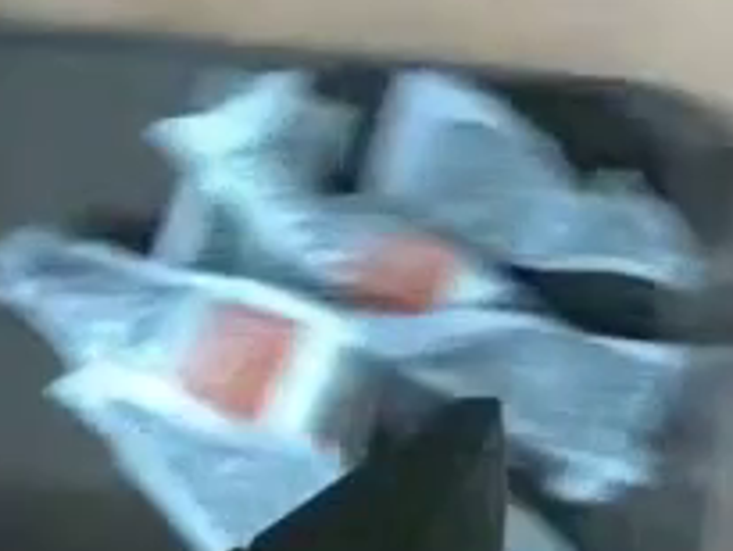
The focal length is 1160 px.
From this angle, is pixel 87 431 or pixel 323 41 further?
pixel 87 431

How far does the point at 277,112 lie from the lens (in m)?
0.197

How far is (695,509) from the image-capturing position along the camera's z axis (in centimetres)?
22.6

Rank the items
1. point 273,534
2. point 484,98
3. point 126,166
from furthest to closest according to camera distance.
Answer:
point 126,166
point 484,98
point 273,534

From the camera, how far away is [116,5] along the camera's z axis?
0.732ft

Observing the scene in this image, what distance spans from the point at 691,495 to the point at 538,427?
0.126 ft

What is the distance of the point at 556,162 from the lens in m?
0.207

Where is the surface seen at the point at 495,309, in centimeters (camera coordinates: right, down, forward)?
(2.3, 0.6, 20.8)

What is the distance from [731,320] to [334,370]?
75mm

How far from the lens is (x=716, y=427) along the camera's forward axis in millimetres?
221

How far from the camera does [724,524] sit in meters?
0.226

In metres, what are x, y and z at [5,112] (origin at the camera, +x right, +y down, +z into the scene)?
(-0.064, -0.030, 0.232)

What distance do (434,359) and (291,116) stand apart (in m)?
0.049

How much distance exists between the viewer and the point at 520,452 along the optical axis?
0.217 meters

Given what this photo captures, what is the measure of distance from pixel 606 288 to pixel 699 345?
24 mm

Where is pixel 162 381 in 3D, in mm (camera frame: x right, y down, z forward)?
(-34, 19, 220)

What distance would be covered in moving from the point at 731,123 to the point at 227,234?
92mm

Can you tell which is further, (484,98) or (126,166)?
(126,166)

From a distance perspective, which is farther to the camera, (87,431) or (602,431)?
(87,431)

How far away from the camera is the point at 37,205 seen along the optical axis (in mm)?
235

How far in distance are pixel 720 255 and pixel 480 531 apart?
13.3cm

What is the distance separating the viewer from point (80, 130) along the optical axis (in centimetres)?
23.0

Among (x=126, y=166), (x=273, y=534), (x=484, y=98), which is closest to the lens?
(x=273, y=534)
